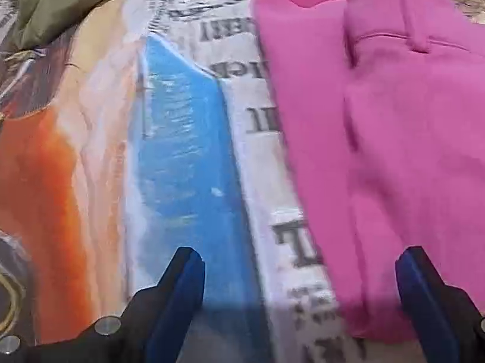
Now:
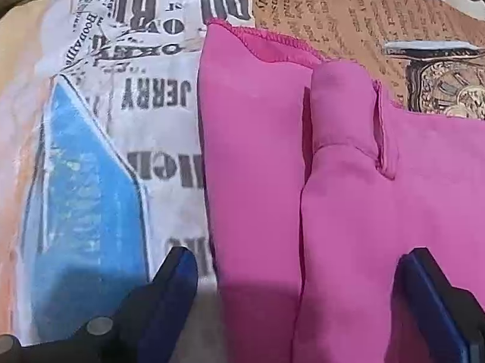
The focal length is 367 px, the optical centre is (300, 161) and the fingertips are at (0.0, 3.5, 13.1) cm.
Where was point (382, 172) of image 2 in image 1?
[412, 48]
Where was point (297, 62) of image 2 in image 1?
out of view
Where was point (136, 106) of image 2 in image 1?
[212, 38]
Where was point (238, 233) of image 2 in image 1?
[297, 117]
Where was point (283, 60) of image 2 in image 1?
[321, 1]
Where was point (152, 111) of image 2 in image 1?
[225, 39]
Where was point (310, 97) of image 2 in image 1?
[346, 15]
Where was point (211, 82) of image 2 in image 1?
[264, 19]
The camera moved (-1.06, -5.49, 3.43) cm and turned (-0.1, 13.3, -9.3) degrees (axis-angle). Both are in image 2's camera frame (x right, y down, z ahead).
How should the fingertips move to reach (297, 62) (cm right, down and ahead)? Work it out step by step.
In image 1: out of view, so can't triangulate
Estimated depth ≈ 17.2 cm
Right of the camera ≈ -0.1 cm
Down from the camera ≈ -4.8 cm
From the fingertips = (right, down, depth) - fingertips = (-0.1, -4.8, 17.2) - (0.0, 3.5, 13.1) = (-0.1, -8.3, 4.1) cm
Between the fingers? no
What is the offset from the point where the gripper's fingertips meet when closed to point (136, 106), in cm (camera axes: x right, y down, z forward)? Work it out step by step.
In image 1: (212, 38)
Lens distortion: significant, but it mostly cancels in the depth
Without the rotation = (212, 38) rotated by (0.1, -13.3, 9.3) degrees = (139, 6)
Disparity in y = 6 - 106 = -100 px
Pixels from centre = 6 - 161 = -155 px
Depth = (focal length * move down - pixels from centre * move ahead) / disparity = (367 * (-5.49) - (-155) * 3.43) / (-100) = (-2014.83 - (-531.65)) / (-100) = -1483.18 / (-100) = 14.8 cm
Right of the camera ≈ -7.2 cm
Down from the camera ≈ -2.4 cm
From the fingertips = (right, down, depth) - fingertips = (-7.2, -2.4, 14.8) - (0.0, 3.5, 13.1) = (-7.2, -5.9, 1.7) cm
Between the fingers? no
